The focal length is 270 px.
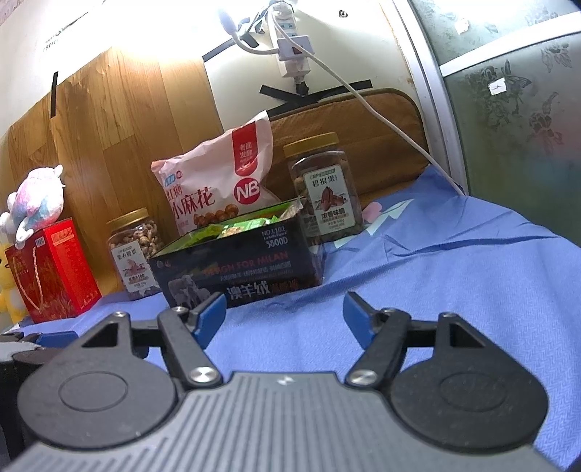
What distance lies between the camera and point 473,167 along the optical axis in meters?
0.41

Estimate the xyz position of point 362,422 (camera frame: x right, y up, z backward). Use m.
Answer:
(0.015, -0.036, -0.041)

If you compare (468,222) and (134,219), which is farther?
(134,219)

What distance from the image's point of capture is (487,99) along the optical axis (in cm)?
30.0

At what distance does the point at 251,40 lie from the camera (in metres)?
0.44

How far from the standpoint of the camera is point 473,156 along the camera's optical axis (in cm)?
39.4

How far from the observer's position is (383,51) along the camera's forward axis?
0.45 metres

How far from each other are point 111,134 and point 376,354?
60.2 centimetres

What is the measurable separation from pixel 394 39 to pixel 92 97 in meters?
0.68

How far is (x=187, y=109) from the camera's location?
1.517ft

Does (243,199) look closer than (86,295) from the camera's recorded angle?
Yes

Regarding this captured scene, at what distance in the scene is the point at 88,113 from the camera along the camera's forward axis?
44.1cm

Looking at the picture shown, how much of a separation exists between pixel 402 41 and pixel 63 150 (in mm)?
802

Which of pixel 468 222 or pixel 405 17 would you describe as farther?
pixel 405 17

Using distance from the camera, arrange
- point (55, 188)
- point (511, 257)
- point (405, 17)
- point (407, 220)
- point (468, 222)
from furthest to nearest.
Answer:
point (55, 188) > point (405, 17) > point (407, 220) > point (468, 222) > point (511, 257)

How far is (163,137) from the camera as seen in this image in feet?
1.55

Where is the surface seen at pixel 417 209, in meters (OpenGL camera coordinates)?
(0.198, 0.035, -0.367)

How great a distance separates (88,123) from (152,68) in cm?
18.9

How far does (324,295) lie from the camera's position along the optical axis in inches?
10.06

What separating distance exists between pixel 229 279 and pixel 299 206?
11.3 centimetres

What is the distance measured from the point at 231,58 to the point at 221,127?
5.79 inches

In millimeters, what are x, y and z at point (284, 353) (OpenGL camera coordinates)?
(1, -94, -197)

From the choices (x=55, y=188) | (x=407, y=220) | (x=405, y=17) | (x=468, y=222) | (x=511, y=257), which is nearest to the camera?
(x=511, y=257)
